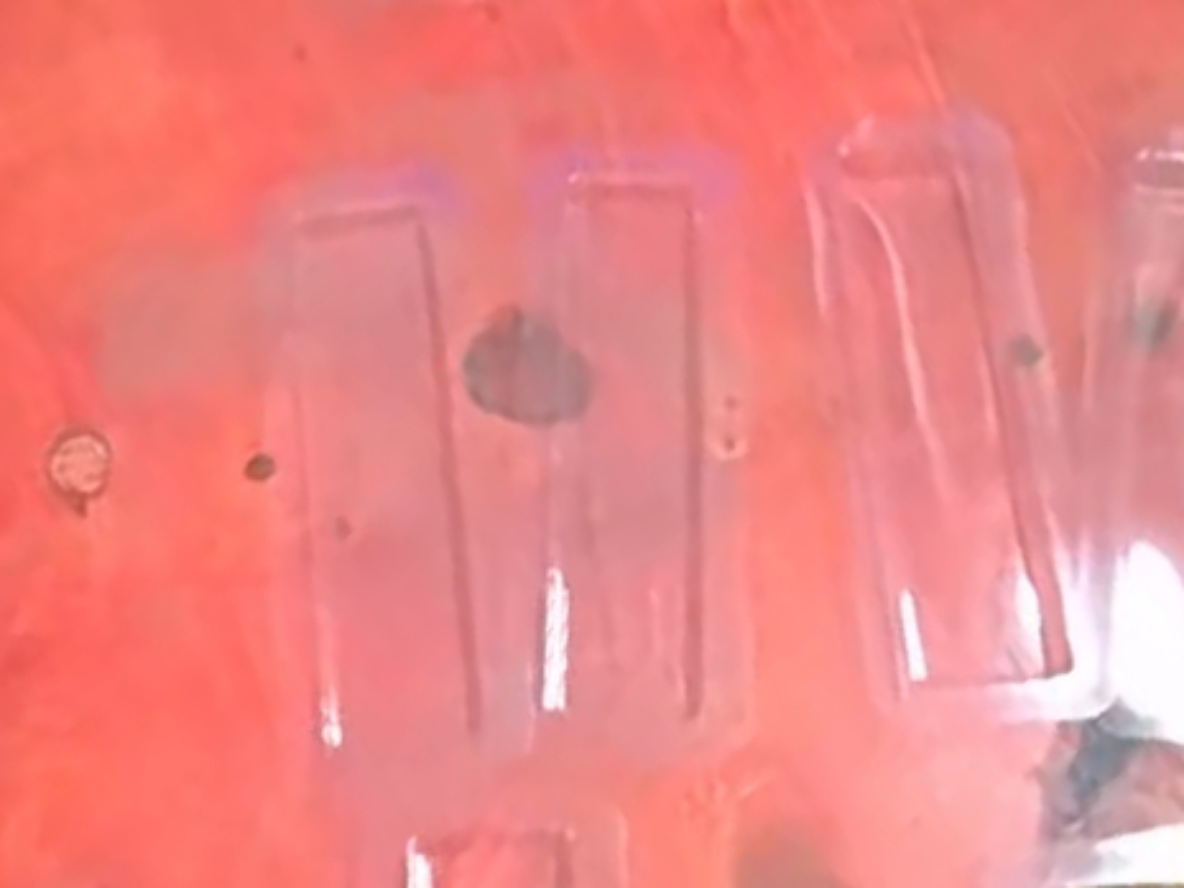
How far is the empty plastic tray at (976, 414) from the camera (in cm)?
34.0
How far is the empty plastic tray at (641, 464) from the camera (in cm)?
33.8
